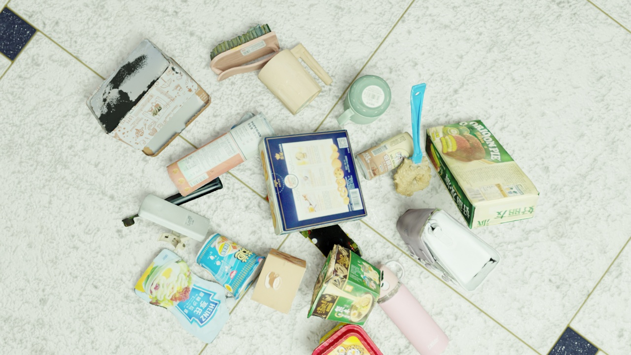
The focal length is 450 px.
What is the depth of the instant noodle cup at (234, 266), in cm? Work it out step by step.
Edges: (203, 244), (253, 280)
Physical size parallel to the image plane ≈ 12.1 cm
Size in the image = √((253 - 203)² + (280 - 244)²) = 62 px
Depth = focal length · physical size / size in the image = 450 · 12.1 / 62 = 87.8 cm
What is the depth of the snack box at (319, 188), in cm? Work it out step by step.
Edges: (302, 133), (320, 227)
Physical size parallel to the image plane ≈ 18.3 cm
Size in the image = √((320 - 302)² + (227 - 133)²) = 96 px
Depth = focal length · physical size / size in the image = 450 · 18.3 / 96 = 85.8 cm
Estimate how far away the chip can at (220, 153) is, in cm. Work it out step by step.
Edges: (173, 183), (271, 126)
Physical size parallel to the image plane ≈ 22.2 cm
Size in the image = √((271 - 173)² + (183 - 126)²) = 113 px
Depth = focal length · physical size / size in the image = 450 · 22.2 / 113 = 88.4 cm
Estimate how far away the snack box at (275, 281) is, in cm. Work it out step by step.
Edges: (289, 254), (269, 307)
Physical size parallel to the image plane ≈ 11.0 cm
Size in the image = √((289 - 269)² + (307 - 254)²) = 57 px
Depth = focal length · physical size / size in the image = 450 · 11.0 / 57 = 86.8 cm
